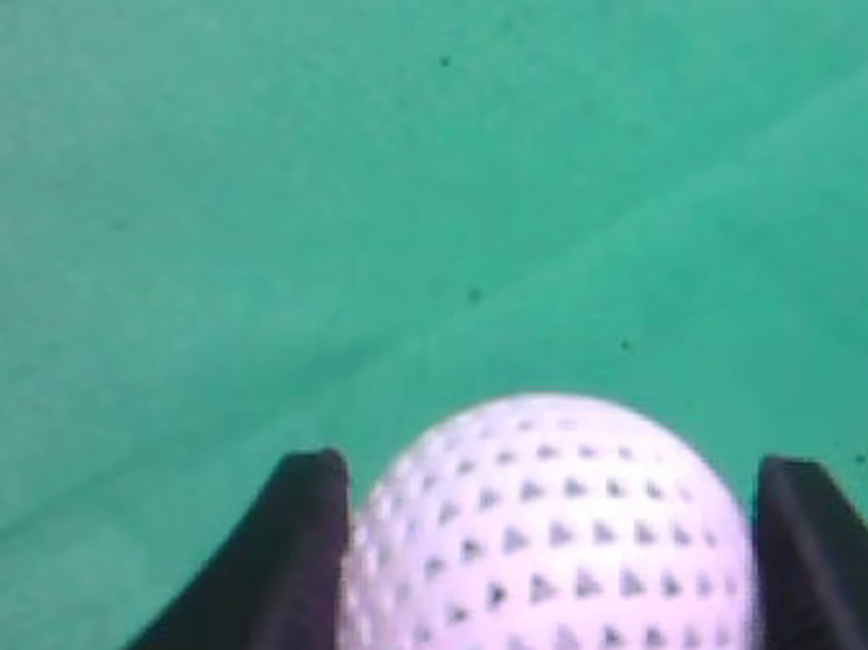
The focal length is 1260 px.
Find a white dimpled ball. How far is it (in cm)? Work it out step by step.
Location: (550, 599)
Endpoints: (340, 628), (758, 628)
Size in the image = 758 - 340 = 418 px
Physical size ≈ 3.4 cm
Distance = focal length · physical size / size in the image = 1260 · 3.4 / 418 = 10.2 cm
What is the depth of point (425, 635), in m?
0.103
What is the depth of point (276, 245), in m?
0.150
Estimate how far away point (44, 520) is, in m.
0.150
